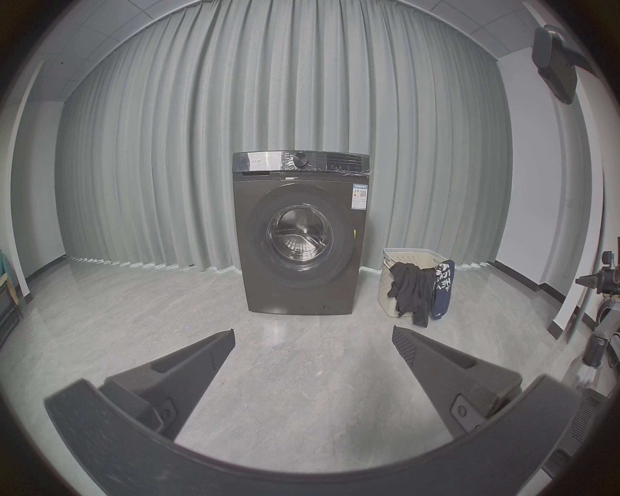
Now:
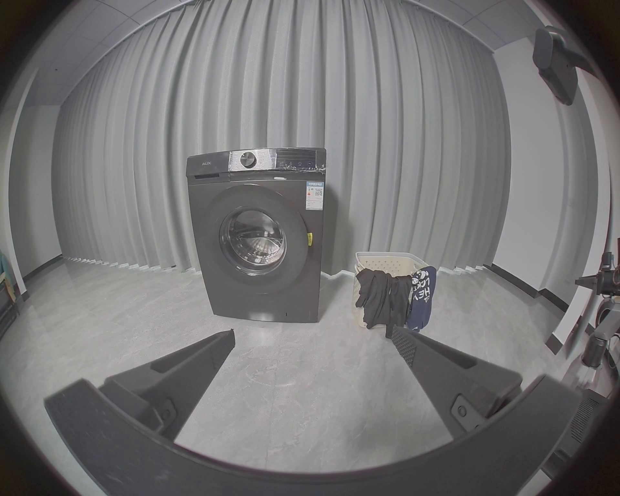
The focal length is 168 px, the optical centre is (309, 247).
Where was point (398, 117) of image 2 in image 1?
[415, 125]
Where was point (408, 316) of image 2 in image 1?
[432, 304]
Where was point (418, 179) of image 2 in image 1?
[431, 182]
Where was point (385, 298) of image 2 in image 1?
[415, 287]
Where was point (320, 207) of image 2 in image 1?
[363, 207]
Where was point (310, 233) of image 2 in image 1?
[354, 231]
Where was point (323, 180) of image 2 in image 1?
[366, 183]
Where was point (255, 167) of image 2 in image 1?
[307, 167]
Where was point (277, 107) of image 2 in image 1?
[305, 110]
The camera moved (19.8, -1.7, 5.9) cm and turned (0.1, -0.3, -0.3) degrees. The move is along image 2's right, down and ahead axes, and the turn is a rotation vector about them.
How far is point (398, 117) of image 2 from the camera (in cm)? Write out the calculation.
In image 1: (415, 125)
Lens distortion: too large to triangulate
Estimated depth ≈ 93.4 cm
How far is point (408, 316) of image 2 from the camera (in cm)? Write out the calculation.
In image 1: (432, 304)
Lens distortion: too large to triangulate
Estimated depth ≈ 70.6 cm
